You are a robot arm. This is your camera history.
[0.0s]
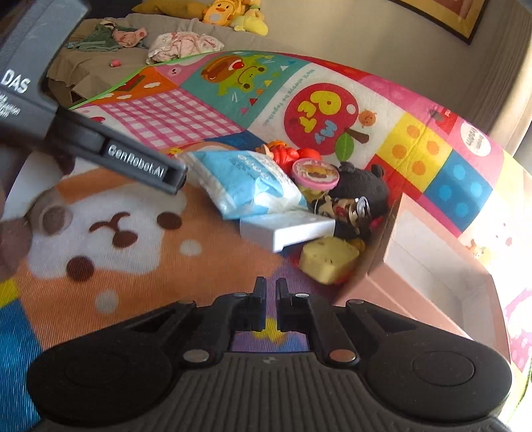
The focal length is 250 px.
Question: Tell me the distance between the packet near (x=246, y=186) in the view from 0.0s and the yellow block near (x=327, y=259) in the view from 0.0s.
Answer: 0.090 m.

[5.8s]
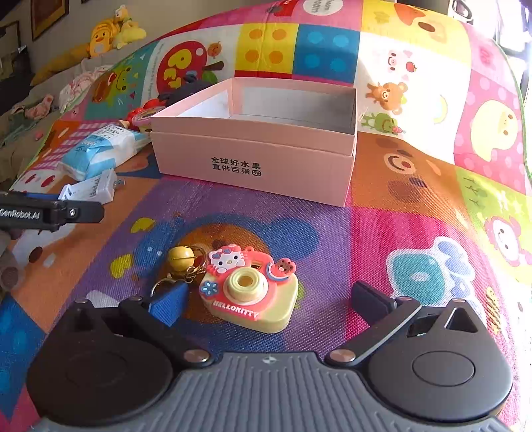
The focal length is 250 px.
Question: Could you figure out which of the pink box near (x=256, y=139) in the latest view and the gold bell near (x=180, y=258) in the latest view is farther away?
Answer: The pink box.

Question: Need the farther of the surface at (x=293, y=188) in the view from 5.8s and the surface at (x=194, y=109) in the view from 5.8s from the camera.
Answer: The surface at (x=194, y=109) in the view from 5.8s.

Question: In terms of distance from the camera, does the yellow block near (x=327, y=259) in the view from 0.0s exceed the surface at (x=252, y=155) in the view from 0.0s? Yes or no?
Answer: No.

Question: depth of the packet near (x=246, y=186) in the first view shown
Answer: 0.203 m.

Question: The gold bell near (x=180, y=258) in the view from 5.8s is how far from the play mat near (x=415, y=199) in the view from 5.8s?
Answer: 0.218 m.

